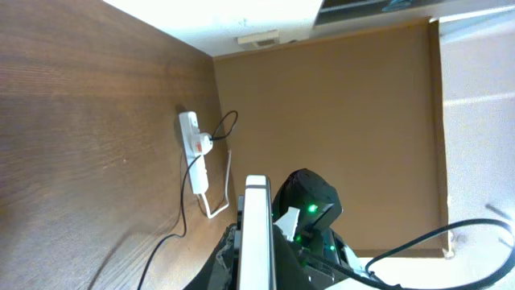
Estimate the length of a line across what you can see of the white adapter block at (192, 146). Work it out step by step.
Real size: about 20.5 cm
Edge pixels: (187, 112), (201, 193)
Size in pixels = sqrt((201 - 187)^2 + (193 - 112)^2) = 82 px
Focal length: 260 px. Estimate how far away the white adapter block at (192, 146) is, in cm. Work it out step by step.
Distance from the camera = focal length * real size / size in pixels = 260 * 20.5 / 82 = 65.0 cm
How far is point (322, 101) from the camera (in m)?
0.963
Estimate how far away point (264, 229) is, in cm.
8.0
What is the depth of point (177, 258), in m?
0.538
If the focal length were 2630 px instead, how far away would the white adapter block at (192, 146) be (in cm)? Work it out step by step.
Distance from the camera = focal length * real size / size in pixels = 2630 * 20.5 / 82 = 657.5 cm
